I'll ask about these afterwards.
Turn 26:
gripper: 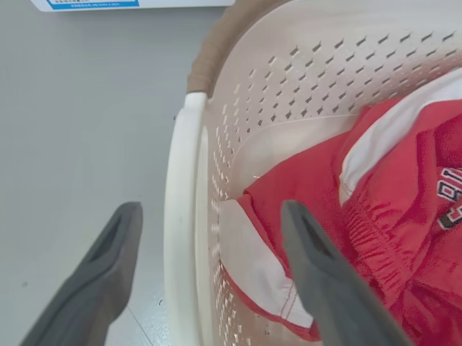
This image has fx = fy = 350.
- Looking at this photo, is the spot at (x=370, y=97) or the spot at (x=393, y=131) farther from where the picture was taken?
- the spot at (x=370, y=97)
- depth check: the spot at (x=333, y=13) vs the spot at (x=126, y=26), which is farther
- the spot at (x=126, y=26)
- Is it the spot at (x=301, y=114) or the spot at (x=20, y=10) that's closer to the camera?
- the spot at (x=301, y=114)
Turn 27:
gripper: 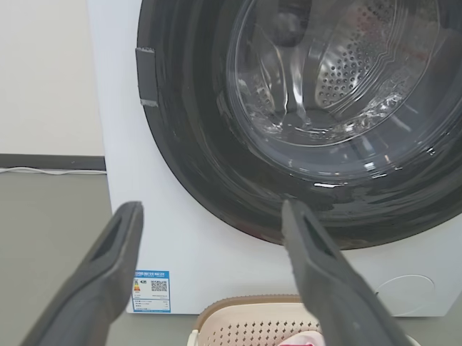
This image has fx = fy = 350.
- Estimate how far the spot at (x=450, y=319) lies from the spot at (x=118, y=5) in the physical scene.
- 801 mm
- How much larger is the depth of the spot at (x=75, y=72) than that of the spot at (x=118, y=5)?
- 588 mm
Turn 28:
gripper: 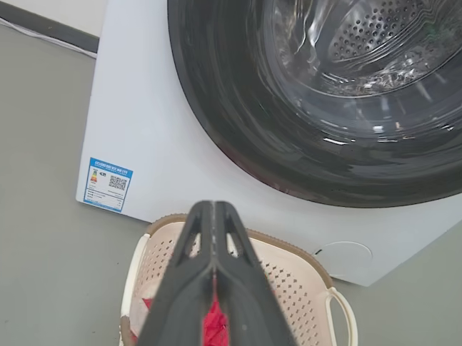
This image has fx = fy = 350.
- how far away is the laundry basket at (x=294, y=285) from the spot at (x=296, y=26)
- 393 mm
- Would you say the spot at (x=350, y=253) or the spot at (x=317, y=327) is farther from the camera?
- the spot at (x=350, y=253)
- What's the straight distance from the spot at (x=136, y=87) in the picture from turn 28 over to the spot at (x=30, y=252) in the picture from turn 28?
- 314 mm
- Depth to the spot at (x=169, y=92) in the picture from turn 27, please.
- 394 mm
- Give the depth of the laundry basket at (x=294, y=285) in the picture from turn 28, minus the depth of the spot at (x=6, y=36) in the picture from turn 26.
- 271 mm
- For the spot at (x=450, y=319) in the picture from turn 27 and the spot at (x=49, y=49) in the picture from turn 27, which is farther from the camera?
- the spot at (x=49, y=49) in the picture from turn 27
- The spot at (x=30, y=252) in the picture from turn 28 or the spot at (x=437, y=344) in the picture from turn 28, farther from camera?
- the spot at (x=437, y=344) in the picture from turn 28
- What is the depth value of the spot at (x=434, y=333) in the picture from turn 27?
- 674 mm
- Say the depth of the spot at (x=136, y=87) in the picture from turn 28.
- 442 mm
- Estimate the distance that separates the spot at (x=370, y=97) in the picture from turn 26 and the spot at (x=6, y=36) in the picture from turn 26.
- 319 mm
